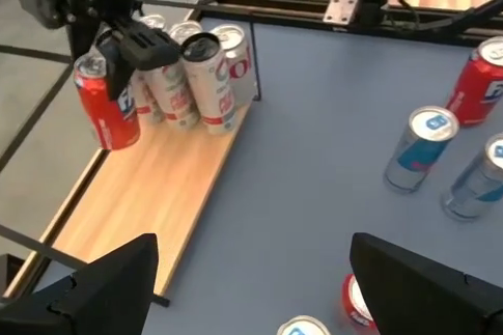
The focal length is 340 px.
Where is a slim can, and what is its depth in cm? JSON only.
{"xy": [204, 60], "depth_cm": 42.8}
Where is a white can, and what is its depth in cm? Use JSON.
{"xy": [230, 32], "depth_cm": 49.4}
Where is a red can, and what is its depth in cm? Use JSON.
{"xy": [497, 61], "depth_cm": 44.4}
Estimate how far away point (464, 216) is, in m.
0.456
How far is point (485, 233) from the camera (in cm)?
45.5
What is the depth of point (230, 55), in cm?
48.7
